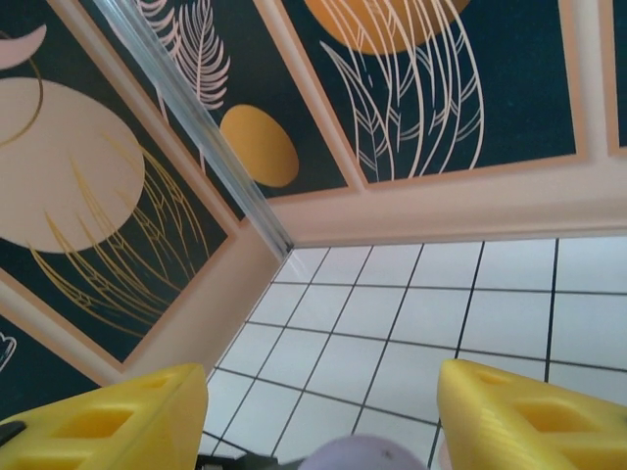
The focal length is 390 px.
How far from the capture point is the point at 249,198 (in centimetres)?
83.4

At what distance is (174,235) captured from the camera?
0.714 metres

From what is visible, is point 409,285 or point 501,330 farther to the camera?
point 409,285

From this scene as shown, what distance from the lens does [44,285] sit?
0.551 m

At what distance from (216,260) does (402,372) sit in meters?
0.438

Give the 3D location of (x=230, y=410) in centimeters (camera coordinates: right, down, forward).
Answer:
(-12.7, 26.5, 59.3)

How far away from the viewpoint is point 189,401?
8.4cm

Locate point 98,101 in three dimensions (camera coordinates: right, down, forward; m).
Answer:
(-0.346, -0.222, 0.618)

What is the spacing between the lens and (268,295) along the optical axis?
773 millimetres

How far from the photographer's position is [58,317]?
56.2 cm

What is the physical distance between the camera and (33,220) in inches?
21.44

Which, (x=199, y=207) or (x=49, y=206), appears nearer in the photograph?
(x=49, y=206)

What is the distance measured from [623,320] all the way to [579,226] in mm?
165

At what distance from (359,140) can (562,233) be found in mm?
330

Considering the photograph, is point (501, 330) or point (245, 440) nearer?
point (501, 330)

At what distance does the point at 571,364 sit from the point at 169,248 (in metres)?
0.627

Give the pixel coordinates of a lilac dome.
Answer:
(364, 454)

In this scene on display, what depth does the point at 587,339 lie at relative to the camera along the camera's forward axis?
16.79 inches
